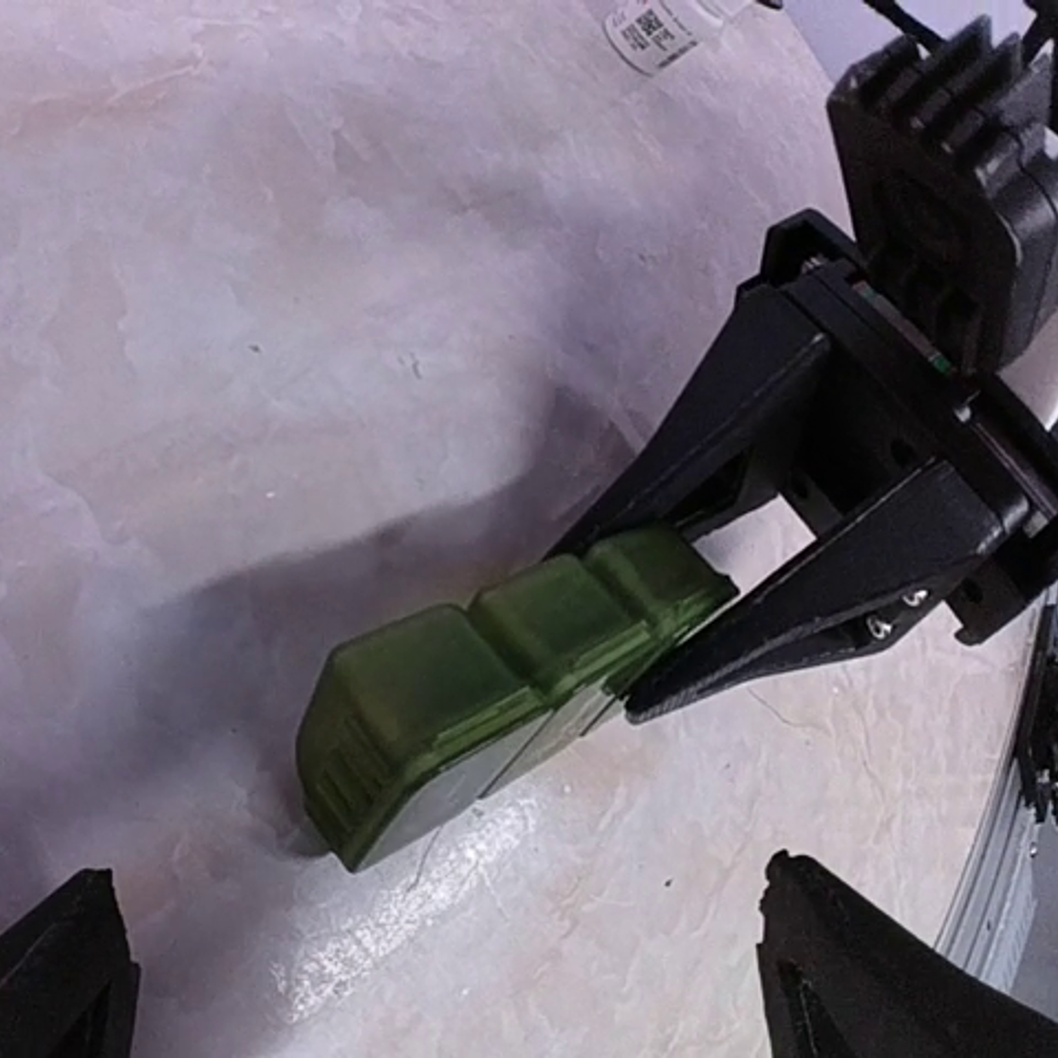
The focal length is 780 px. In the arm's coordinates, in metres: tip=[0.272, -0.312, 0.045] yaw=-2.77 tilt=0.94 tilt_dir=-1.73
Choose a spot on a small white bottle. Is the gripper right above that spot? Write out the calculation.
Small white bottle: at (649, 31)
Going straight down, the gripper lands at: (314, 883)
Gap right in the picture ≈ 0.119 m
Gap up in the picture ≈ 0.287 m
Picture right, in the arm's axes = (cos(yaw), sin(yaw)) = (cos(-2.77), sin(-2.77)) = (-0.932, -0.363)
Picture up, in the arm's axes = (-sin(yaw), cos(yaw)) = (0.363, -0.932)
Move = gap right * picture right + gap up * picture up = 0.119 * (-0.932, -0.363) + 0.287 * (0.363, -0.932) = (-0.007, -0.311) m
Target = tip + move = (0.272, -0.312) + (-0.007, -0.311) = (0.265, -0.623) m
Distance to move = sqrt((-0.007)^2 + (-0.311)^2) = 0.311 m
Lined up (within 0.02 m)? 0.311 >= 0.02, so no
